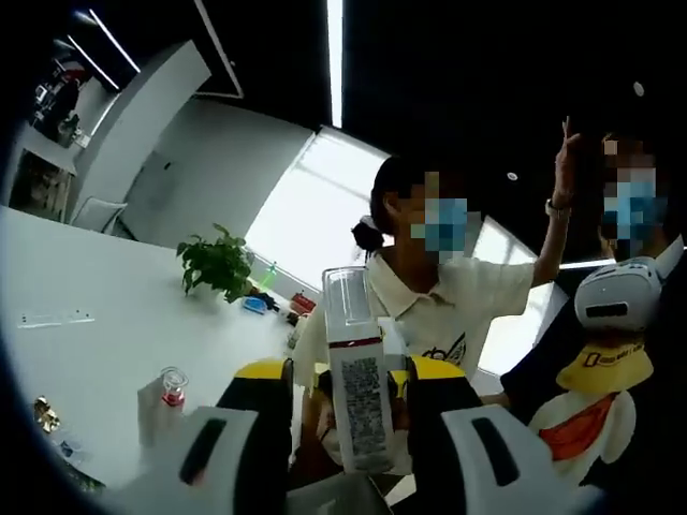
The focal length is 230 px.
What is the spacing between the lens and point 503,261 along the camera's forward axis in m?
2.564

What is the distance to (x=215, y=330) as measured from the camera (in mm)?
713

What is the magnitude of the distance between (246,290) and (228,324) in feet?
0.706

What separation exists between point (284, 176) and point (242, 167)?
603mm

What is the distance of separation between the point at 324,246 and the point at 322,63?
6.793 ft

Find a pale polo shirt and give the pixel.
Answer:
[446, 306]

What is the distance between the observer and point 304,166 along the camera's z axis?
2.577 m

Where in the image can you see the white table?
[97,343]

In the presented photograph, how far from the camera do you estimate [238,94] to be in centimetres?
242.7

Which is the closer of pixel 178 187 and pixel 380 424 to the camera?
pixel 380 424

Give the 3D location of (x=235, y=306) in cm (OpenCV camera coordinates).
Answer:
(-60.2, 26.3, 108.7)

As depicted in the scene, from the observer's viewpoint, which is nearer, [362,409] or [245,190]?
[362,409]

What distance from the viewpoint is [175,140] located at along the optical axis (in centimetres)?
240.4

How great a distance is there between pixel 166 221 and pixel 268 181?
5.134 feet

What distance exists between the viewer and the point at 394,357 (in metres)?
0.222

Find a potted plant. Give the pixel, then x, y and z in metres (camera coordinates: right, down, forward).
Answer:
(218, 263), at (-0.535, 0.026, 0.827)

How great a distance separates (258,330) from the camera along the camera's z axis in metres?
0.964

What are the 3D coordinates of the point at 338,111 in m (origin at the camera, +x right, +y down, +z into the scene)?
(-0.099, -1.511, 1.999)

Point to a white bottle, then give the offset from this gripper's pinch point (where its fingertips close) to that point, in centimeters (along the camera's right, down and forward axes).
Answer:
(357, 397), offset (0.7, 2.0, -2.7)

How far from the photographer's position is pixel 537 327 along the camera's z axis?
247.5 cm

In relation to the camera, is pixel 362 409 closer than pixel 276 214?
Yes
